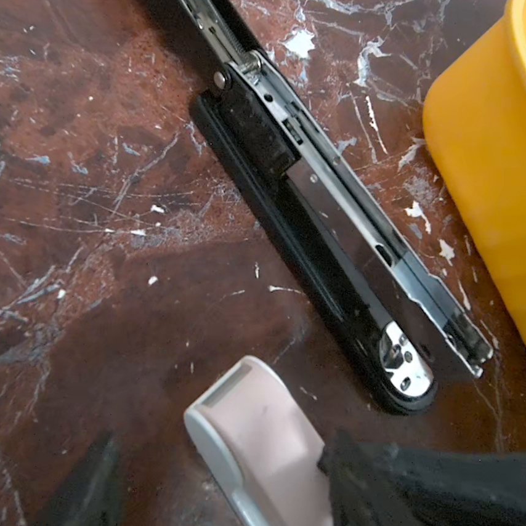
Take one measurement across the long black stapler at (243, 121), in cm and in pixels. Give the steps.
True size ≈ 3.9 cm
Edges: (210, 145), (292, 88)
Size in pixels = √((292 − 210)² + (145 − 88)²) = 100 px
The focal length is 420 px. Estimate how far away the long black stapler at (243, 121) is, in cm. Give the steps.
Depth = focal length × true size ÷ size in pixels = 420 × 3.9 ÷ 100 = 16.4 cm
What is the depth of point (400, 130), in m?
0.226
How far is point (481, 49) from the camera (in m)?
0.192
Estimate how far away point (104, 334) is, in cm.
13.8
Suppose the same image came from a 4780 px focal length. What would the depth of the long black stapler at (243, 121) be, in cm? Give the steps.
Depth = focal length × true size ÷ size in pixels = 4780 × 3.9 ÷ 100 = 186.4 cm
